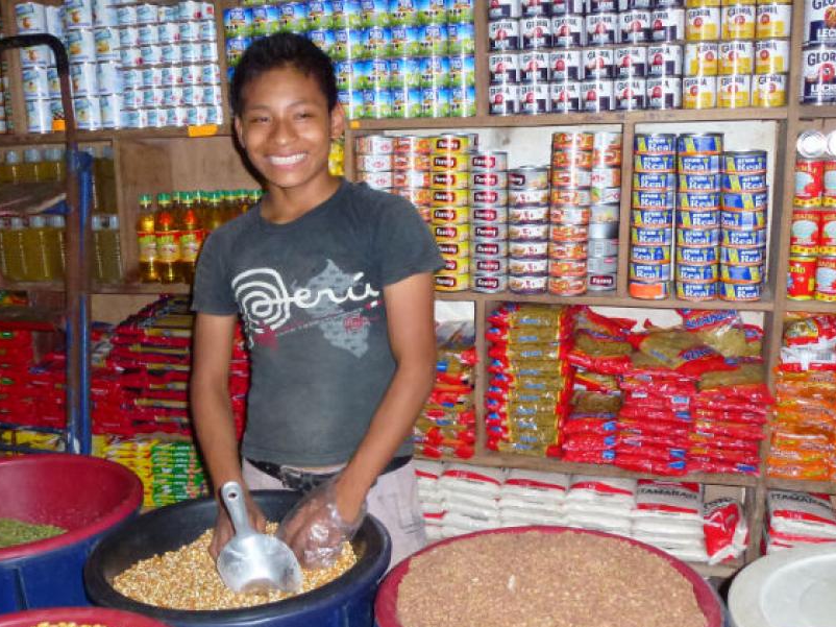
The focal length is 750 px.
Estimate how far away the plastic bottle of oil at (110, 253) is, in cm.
269.9
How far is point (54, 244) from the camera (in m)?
2.72
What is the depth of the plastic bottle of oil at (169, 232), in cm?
255.1
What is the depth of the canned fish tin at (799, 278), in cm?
212.9
